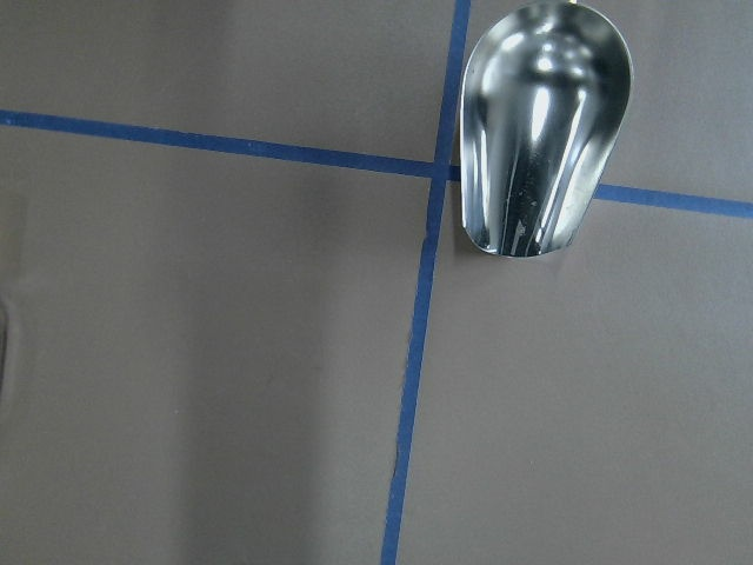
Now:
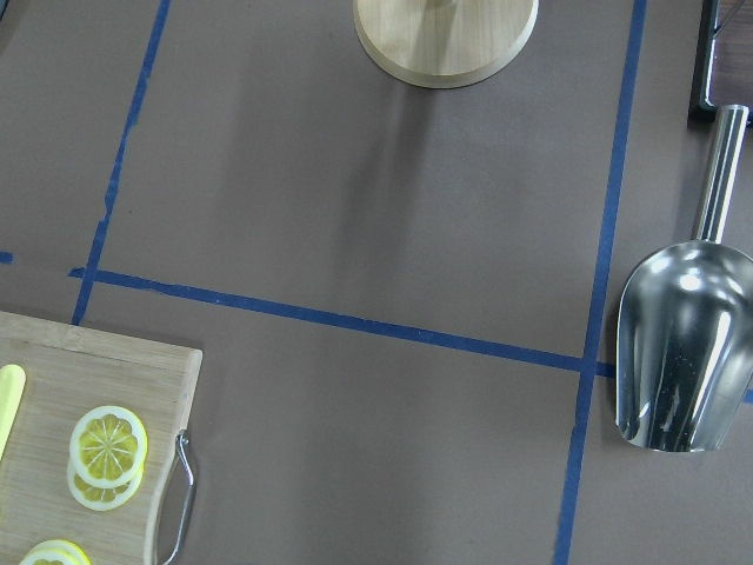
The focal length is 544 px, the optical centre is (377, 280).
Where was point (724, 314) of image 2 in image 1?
[580, 94]
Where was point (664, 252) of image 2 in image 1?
[513, 19]
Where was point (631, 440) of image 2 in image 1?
[483, 248]
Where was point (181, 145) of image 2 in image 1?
out of view
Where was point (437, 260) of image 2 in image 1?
[266, 58]
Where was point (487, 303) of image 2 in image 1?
[326, 106]
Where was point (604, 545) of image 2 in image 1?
[456, 360]
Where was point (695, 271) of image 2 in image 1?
[551, 46]
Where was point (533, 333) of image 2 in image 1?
[379, 138]
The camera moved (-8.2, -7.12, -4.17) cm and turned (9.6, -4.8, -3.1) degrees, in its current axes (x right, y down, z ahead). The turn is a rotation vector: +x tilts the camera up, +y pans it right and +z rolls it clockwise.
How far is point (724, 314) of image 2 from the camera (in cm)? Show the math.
Same point in image 1: (580, 94)
Lens distortion: small
Without the rotation = (580, 94) rotated by (-9.6, 4.8, 3.1) degrees = (632, 199)
Shift in y = 199 − 314 = -115 px
Pixels from centre = 199 − 280 = -81 px
Depth = (focal length × move down − pixels from centre × move ahead) ÷ shift = (544 × (-7.12) − (-81) × (-4.17)) ÷ (-115) = (-3873.28 − 337.77) ÷ (-115) = -4211.05 ÷ (-115) = 36.6 cm
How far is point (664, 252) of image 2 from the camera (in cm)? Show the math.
Same point in image 1: (513, 19)
Lens distortion: small
Without the rotation = (513, 19) rotated by (-9.6, 4.8, 3.1) degrees = (564, 127)
Shift in y = 127 − 252 = -125 px
Pixels from centre = 127 − 280 = -153 px
Depth = (focal length × move down − pixels from centre × move ahead) ÷ shift = (544 × (-7.12) − (-153) × (-4.17)) ÷ (-125) = (-3873.28 − 638.01) ÷ (-125) = -4511.29 ÷ (-125) = 36.1 cm
